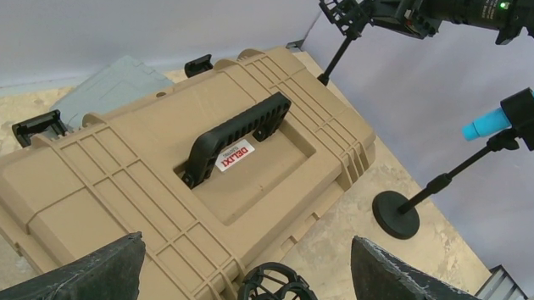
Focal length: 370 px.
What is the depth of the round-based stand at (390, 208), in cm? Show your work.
Actual span ≈ 10.7 cm
Edge pixels: (377, 195), (414, 233)
Apparent span = sqrt((414 - 377)^2 + (233 - 195)^2) = 53 px
Depth = focal length * actual span / apparent span = 370 * 10.7 / 53 = 74.7 cm
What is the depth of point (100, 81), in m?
0.600
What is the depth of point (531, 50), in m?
0.653
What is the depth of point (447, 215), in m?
0.852
